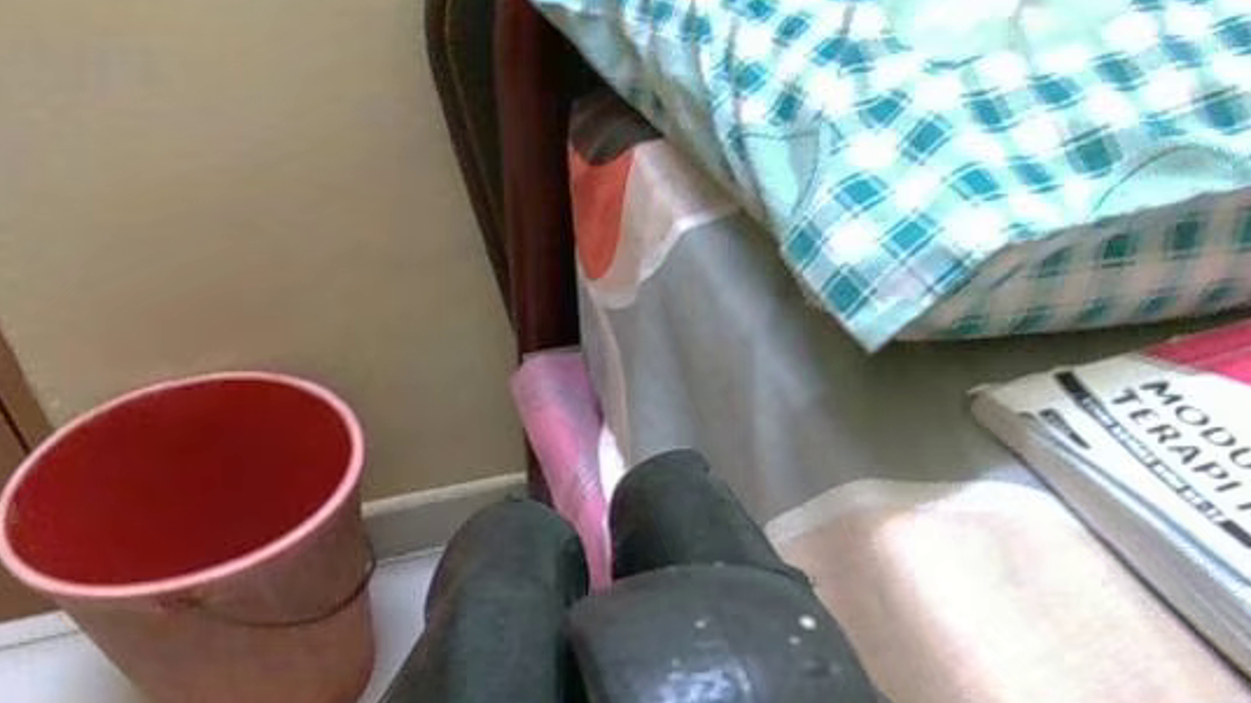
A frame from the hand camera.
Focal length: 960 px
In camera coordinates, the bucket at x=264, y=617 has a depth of 0.779 m.
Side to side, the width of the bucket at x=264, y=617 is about 0.350 m.
